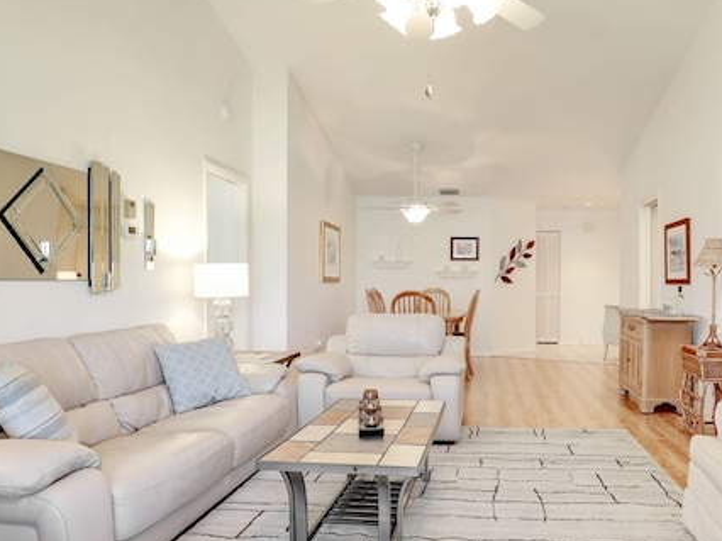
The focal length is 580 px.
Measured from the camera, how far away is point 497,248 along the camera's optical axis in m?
8.81

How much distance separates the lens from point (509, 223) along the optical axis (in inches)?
351

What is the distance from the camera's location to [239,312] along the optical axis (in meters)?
5.39

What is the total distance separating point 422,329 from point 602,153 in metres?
3.81

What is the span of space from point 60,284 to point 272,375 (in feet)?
4.15

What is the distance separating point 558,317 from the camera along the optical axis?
1020cm

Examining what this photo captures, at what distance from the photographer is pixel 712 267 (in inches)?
155

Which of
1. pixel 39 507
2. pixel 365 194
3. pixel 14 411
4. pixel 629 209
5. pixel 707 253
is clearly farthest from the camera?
pixel 365 194

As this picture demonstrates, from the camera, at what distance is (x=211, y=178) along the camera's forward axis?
557cm

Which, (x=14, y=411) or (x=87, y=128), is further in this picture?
(x=87, y=128)

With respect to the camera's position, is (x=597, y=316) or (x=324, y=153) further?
(x=597, y=316)

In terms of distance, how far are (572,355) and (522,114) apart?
4138 millimetres

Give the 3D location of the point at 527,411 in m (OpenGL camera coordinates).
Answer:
(1.49, -1.25, -4.97)

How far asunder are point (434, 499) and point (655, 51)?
430 centimetres

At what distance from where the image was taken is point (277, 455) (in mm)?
2345

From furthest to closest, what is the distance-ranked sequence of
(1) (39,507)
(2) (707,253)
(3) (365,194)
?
1. (3) (365,194)
2. (2) (707,253)
3. (1) (39,507)

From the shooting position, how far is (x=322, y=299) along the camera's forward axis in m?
7.01

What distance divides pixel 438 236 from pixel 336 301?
2.15 meters

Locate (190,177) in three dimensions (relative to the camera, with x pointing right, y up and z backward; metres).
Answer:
(-1.27, 0.70, -4.64)

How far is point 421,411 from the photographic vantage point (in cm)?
305

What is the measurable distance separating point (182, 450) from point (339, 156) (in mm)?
5593

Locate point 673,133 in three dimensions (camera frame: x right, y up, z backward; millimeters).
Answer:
(2979, 1307, -5306)

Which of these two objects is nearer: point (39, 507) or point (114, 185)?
point (39, 507)
